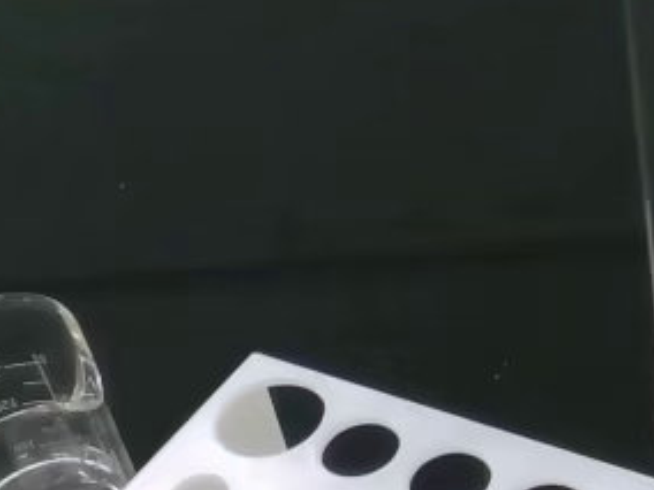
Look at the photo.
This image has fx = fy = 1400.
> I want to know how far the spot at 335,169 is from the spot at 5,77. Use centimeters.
Approx. 24.0 centimeters.
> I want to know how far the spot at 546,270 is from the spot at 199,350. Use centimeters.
Approx. 14.5 centimeters.
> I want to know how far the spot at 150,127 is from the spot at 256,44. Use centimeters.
Approx. 8.8 centimeters.
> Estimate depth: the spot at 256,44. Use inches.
Approx. 30.6 inches.
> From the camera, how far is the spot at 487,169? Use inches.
Approx. 25.1 inches.
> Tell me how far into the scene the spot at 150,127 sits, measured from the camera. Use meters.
Approx. 0.727 meters.
